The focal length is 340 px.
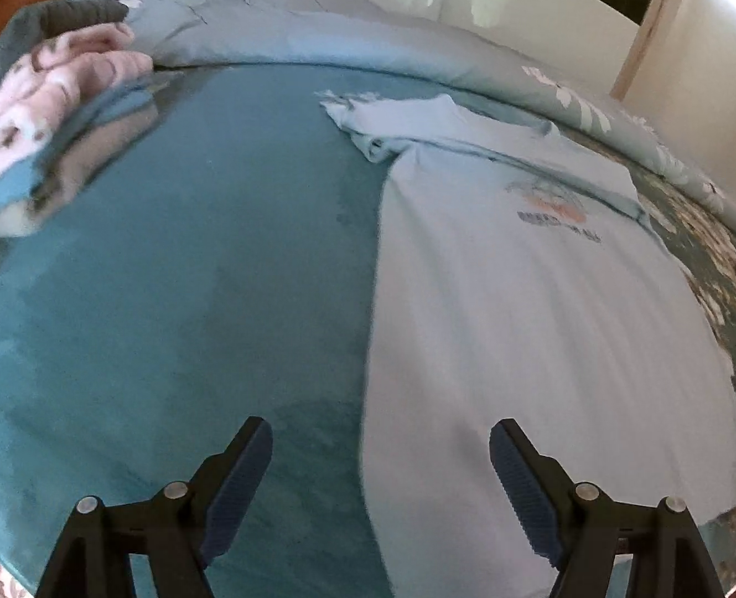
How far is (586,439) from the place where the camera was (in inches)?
5.41

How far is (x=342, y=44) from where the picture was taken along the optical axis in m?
0.456

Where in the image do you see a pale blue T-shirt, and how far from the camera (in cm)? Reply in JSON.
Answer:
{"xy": [528, 315], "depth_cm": 18.2}

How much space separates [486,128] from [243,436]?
419 millimetres

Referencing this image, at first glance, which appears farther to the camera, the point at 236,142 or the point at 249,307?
the point at 236,142

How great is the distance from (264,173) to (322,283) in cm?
12.5

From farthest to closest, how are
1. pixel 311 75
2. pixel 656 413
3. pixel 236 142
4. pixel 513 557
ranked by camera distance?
pixel 311 75, pixel 236 142, pixel 656 413, pixel 513 557

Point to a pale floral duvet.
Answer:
(316,32)

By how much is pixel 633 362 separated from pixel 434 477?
164 mm

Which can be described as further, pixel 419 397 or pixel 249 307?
pixel 249 307

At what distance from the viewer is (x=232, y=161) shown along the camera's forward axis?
10.05 inches

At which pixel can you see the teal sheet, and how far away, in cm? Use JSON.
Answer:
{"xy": [162, 293], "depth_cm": 16.4}

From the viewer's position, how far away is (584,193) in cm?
30.2

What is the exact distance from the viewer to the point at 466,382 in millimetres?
149

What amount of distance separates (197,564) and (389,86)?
548 millimetres

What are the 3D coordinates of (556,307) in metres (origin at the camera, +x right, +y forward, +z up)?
(0.119, 0.191, -0.003)

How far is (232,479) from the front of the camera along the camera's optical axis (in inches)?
2.94

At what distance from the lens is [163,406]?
127 millimetres

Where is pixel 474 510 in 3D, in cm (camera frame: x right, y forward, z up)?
(4.2, 11.2, -8.3)

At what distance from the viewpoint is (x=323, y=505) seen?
114 mm
